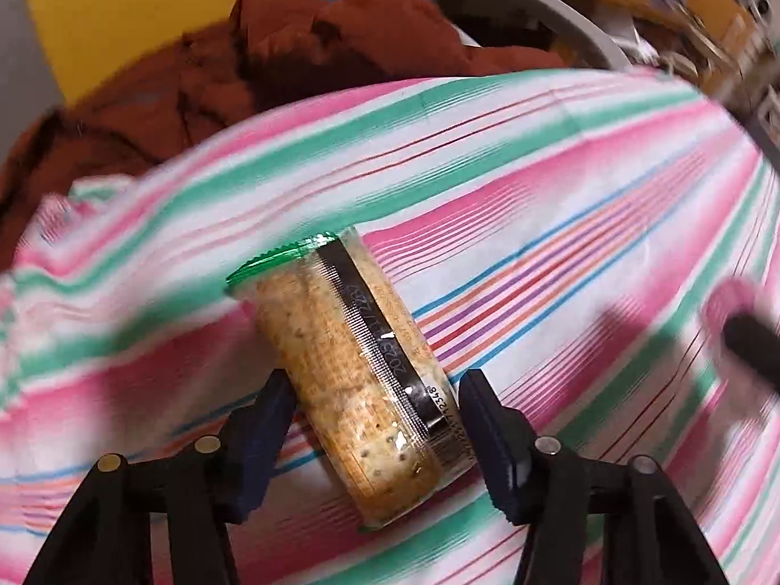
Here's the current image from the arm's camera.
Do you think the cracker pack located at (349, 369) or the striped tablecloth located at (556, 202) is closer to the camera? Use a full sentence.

In the comparison between the cracker pack located at (349, 369) and the striped tablecloth located at (556, 202), the closer to the camera is the cracker pack.

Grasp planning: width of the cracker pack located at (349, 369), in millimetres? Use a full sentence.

The width across the cracker pack located at (349, 369) works out to 46mm.

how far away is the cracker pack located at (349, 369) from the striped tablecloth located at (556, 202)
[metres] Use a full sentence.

Between the striped tablecloth located at (556, 202) and the cracker pack located at (349, 369), the distance is 0.134m.

